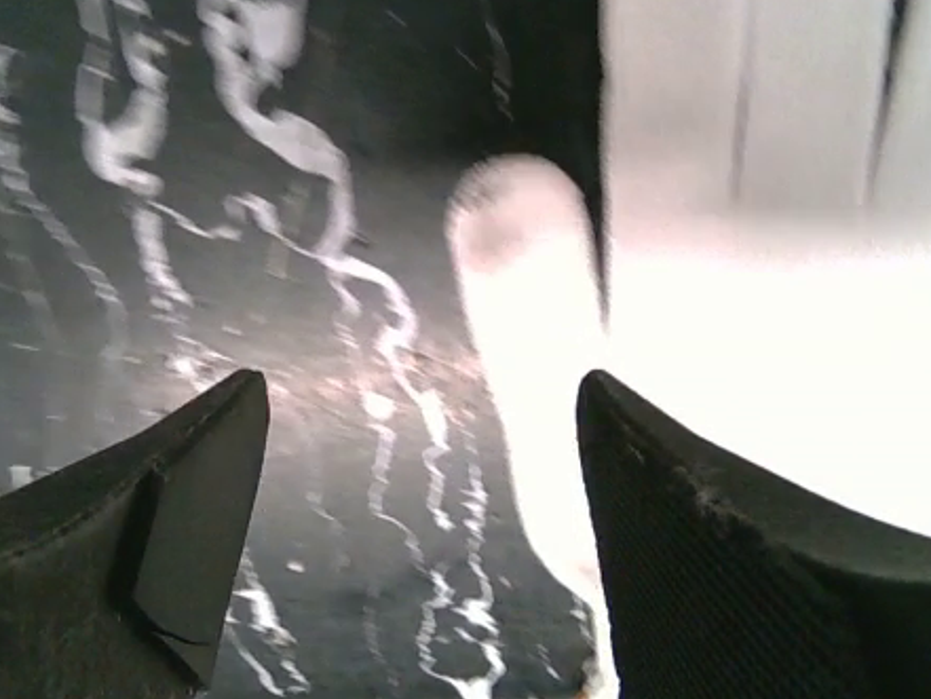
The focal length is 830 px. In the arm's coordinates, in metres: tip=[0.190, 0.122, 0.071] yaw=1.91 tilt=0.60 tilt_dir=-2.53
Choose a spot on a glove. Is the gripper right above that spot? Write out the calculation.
Glove: pixel (860, 239)
Going straight down, the gripper lands at: (469, 295)
Offset right in the picture ≈ 0.086 m
Offset up in the picture ≈ 0.018 m
Picture right, in the arm's axes = (cos(yaw), sin(yaw)) = (cos(1.91), sin(1.91)) = (-0.333, 0.943)
Picture up, in the arm's axes = (-sin(yaw), cos(yaw)) = (-0.943, -0.333)
Move = offset right × picture right + offset up × picture up = 0.086 × (-0.333, 0.943) + 0.018 × (-0.943, -0.333) = (-0.046, 0.075) m
New position = tip + move = (0.190, 0.122) + (-0.046, 0.075) = (0.144, 0.197) m
Distance to move = √((-0.046)² + 0.075²) = 0.088 m
Lined up (within 0.02 m)? 0.088 ≥ 0.02, so no
